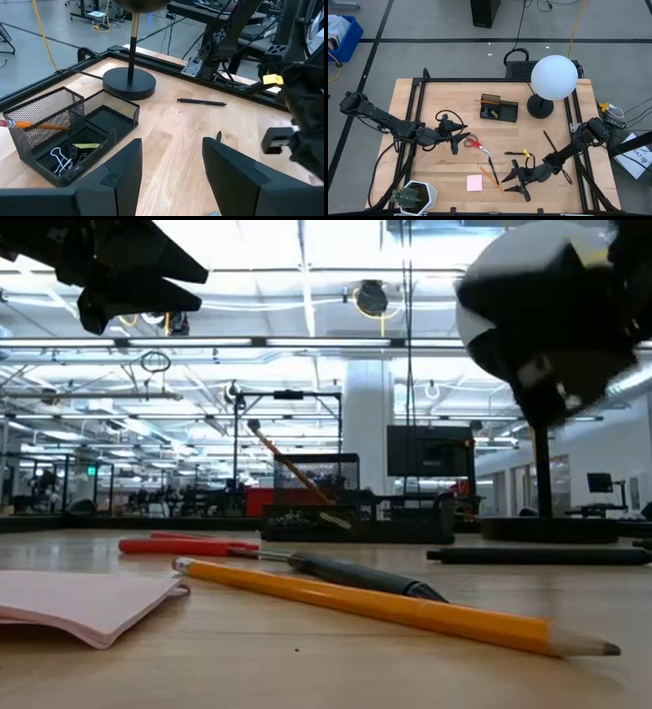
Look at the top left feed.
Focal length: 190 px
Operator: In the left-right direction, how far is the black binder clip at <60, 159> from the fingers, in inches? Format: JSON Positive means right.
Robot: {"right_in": -6.3}
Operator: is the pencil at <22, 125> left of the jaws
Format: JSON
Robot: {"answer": true}
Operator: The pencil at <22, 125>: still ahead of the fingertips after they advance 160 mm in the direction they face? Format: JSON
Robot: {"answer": false}
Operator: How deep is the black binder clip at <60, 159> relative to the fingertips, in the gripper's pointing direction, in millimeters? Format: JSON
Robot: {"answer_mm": 169}
